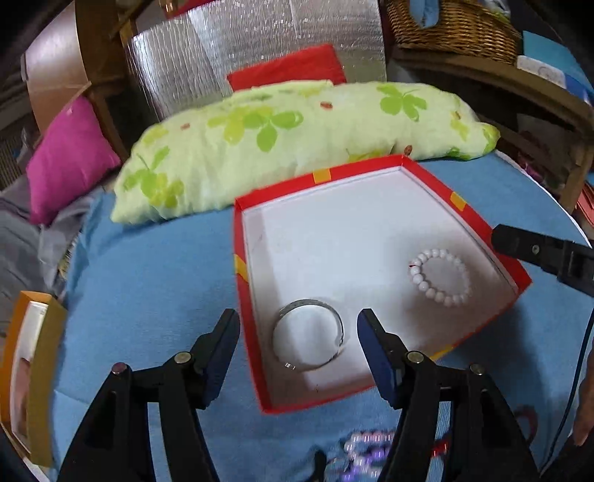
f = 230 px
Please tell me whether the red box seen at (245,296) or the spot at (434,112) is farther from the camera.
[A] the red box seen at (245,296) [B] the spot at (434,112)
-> B
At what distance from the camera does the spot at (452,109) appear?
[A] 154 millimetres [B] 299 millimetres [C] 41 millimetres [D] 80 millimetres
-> B
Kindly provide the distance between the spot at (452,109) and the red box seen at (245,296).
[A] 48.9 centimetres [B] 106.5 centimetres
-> A
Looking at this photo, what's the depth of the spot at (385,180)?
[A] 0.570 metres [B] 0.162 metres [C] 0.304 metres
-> C
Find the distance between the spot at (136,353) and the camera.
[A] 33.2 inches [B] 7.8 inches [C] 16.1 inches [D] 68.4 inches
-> B
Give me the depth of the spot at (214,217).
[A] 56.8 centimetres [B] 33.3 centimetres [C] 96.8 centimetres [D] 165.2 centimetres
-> B
